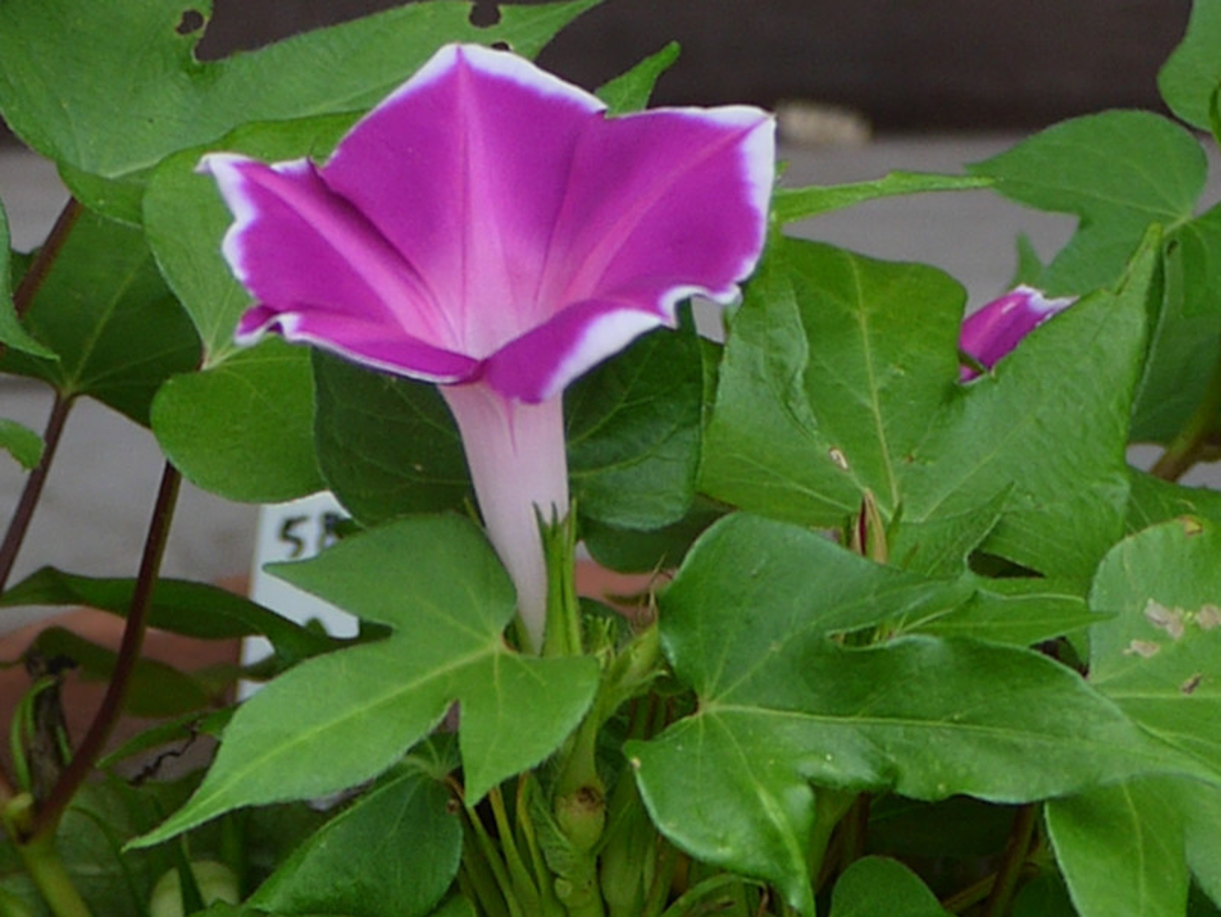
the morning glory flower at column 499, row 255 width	0.080 meters
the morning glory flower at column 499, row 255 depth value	0.345 meters
